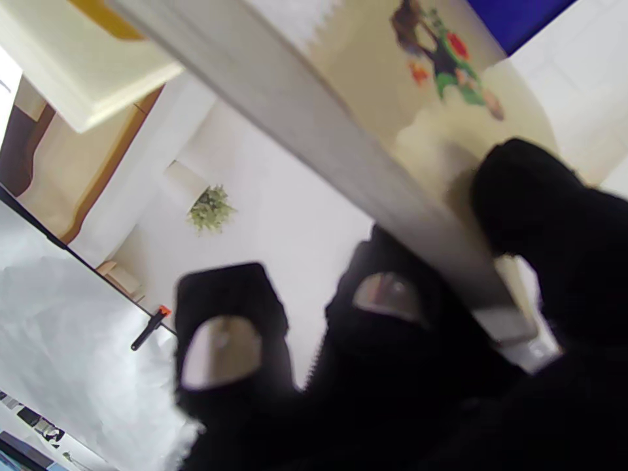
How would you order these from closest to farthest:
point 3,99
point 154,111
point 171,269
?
point 3,99 → point 154,111 → point 171,269

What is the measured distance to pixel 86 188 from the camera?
21.30 inches

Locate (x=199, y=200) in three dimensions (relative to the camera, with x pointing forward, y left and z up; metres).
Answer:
(0.527, 0.160, 0.050)

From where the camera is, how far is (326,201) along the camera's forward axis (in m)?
0.48

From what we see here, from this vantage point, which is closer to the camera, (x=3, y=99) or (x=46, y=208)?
(x=3, y=99)

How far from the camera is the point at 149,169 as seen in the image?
51.2cm

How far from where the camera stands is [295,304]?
607 mm

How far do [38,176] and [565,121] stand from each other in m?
0.70

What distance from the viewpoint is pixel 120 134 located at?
19.26 inches

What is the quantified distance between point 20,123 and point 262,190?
0.33 metres

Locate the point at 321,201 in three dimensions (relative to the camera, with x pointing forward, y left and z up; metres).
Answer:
(0.485, -0.012, 0.046)

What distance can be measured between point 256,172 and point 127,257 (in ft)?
0.95

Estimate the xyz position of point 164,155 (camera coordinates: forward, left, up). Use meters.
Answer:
(0.496, 0.197, 0.107)

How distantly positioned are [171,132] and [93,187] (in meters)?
0.16

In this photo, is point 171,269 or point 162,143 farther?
point 171,269

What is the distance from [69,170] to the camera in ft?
1.74

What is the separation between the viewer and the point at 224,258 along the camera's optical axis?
579 mm

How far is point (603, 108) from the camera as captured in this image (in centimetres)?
36.4

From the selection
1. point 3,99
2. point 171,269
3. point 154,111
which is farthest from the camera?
point 171,269

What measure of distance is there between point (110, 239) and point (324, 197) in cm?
35.2

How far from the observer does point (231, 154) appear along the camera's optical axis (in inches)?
18.75

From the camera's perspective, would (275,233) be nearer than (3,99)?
No

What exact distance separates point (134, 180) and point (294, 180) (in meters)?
0.23
